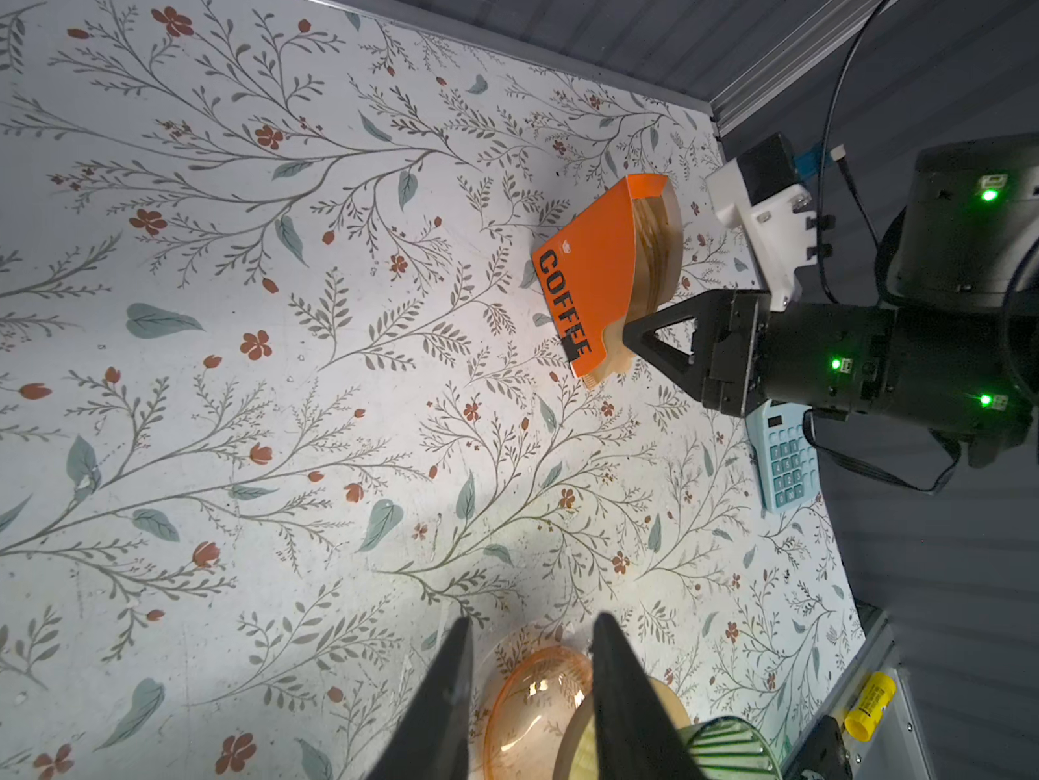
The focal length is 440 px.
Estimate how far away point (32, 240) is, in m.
0.22
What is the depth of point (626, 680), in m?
0.07
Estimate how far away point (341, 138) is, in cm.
31.5
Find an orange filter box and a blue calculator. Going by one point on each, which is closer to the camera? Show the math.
Orange filter box: pixel (612, 261), depth ~ 32.3 cm
Blue calculator: pixel (776, 420), depth ~ 51.4 cm
Compare the depths: 32.3 < 51.4
Closer to the camera: orange filter box
